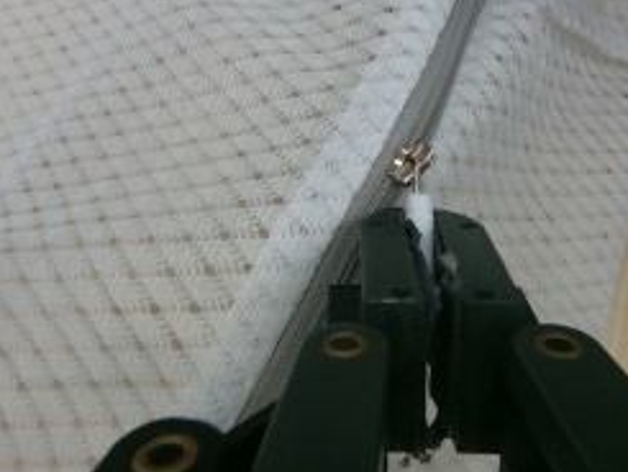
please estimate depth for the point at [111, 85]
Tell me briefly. Seen from the camera, the point at [111, 85] lies at a depth of 16.4 cm.
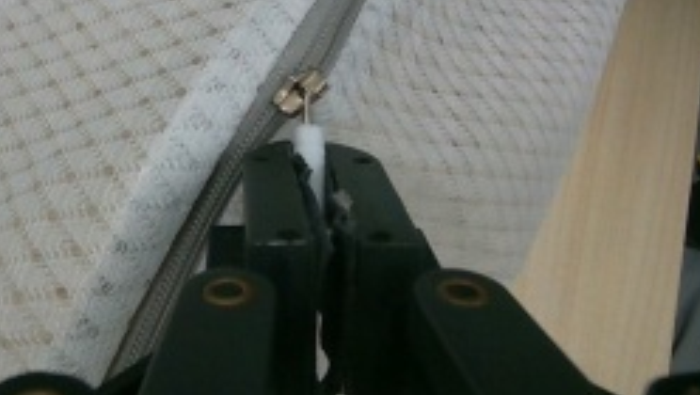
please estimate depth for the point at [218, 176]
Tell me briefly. Seen from the camera, the point at [218, 176] lies at a depth of 11.7 cm.
